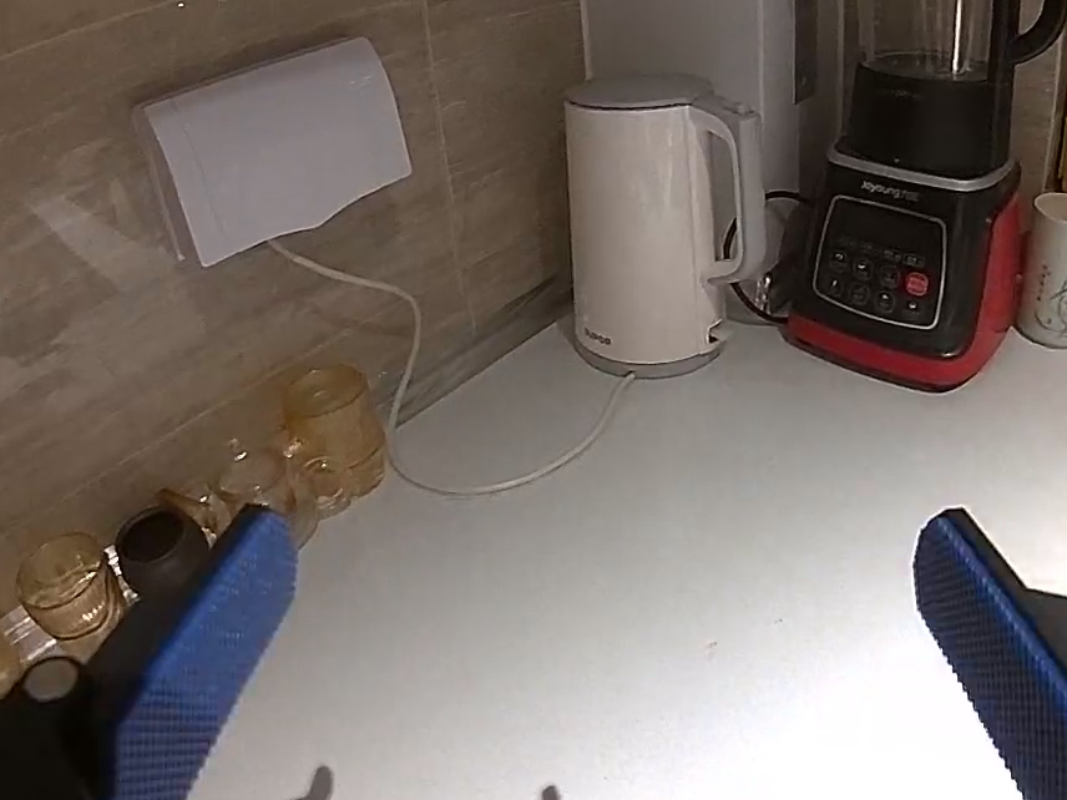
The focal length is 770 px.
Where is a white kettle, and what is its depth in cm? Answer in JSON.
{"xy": [648, 229], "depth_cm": 64.0}
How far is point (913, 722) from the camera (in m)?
0.368
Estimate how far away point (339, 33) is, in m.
0.537
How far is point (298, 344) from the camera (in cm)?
58.1
